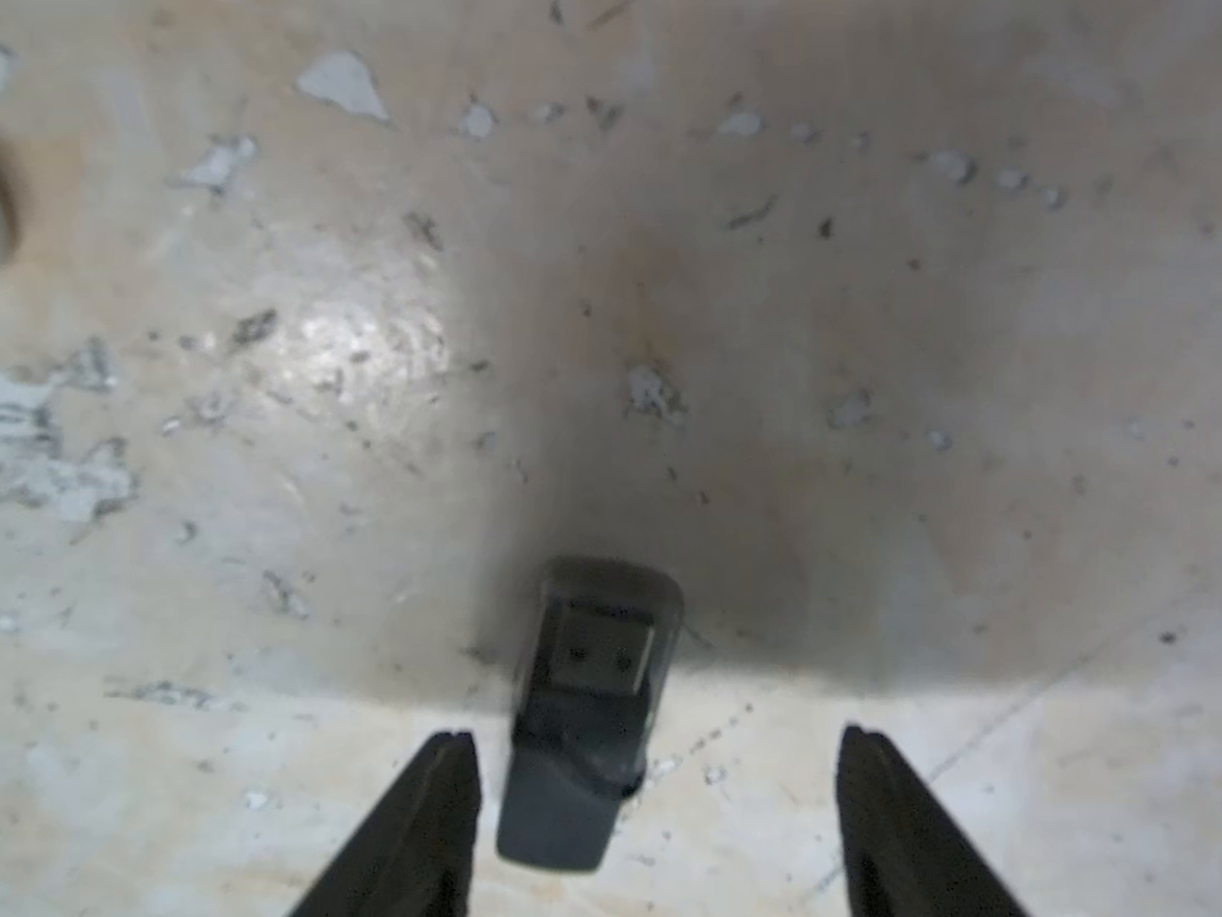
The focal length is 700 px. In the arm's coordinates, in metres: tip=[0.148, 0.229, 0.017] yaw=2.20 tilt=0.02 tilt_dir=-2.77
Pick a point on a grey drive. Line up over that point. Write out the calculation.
Grey drive: at (581, 738)
Going straight down, the gripper lands at: (628, 748)
Gap right in the image ≈ -0.007 m
Gap up in the image ≈ 0.003 m
Image right, in the arm's axes = (cos(yaw), sin(yaw)) = (cos(2.20), sin(2.20)) = (-0.589, 0.808)
Image up, in the arm's axes = (-sin(yaw), cos(yaw)) = (-0.808, -0.589)
Move = gap right × image right + gap up × image up = -0.007 × (-0.589, 0.808) + 0.003 × (-0.808, -0.589) = (0.002, -0.007) m
Target = tip + move = (0.148, 0.229) + (0.002, -0.007) = (0.150, 0.222) m
Distance to move = √(0.002² + (-0.007)²) = 0.007 m
Lined up to begin with (within 0.02 m)? 0.007 < 0.02, so yes
